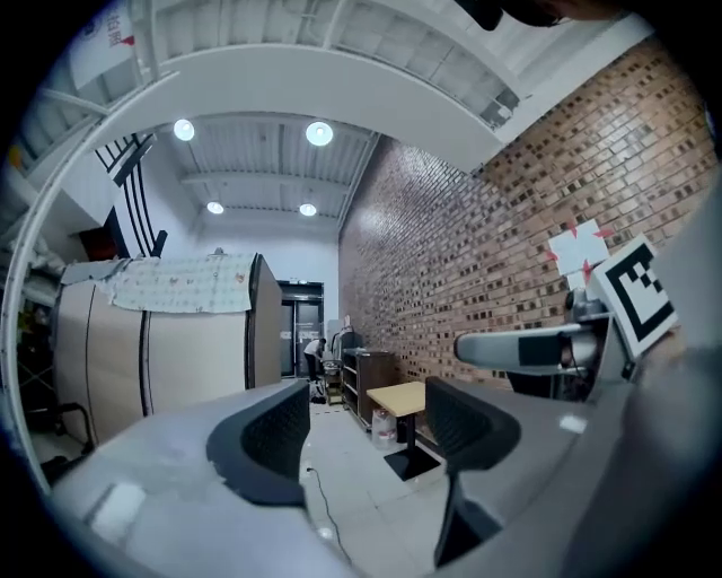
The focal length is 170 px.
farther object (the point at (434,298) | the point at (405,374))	the point at (405,374)
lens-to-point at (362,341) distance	3.39 metres
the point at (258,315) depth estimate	0.99 metres
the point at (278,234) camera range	5.51 metres
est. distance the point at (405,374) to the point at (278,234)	5.99 metres
